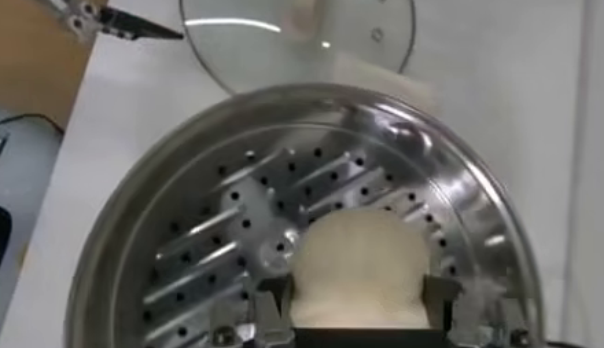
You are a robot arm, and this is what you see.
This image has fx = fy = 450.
Between the bun seen at (356, 268) and the spot at (223, 260), what's the distance?
A: 15.2 cm B: 26.9 cm
A: 15.2 cm
Between the spot at (363, 169) and the tray seen at (221, 241), what's the distance?
A: 7.6 cm B: 12.3 cm C: 4.6 cm D: 20.1 cm
B: 12.3 cm
Between the spot at (346, 132) and the spot at (320, 124), what's the distance? I need it in centimeters.
2.3 cm
Between the spot at (567, 165) and the spot at (412, 28), what's the distance?
A: 43.7 cm B: 72.3 cm C: 15.9 cm D: 26.4 cm
D: 26.4 cm
Estimate how far from the lens the tray seen at (221, 241) is.
A: 102.9 cm B: 49.3 cm C: 71.2 cm D: 34.1 cm
D: 34.1 cm
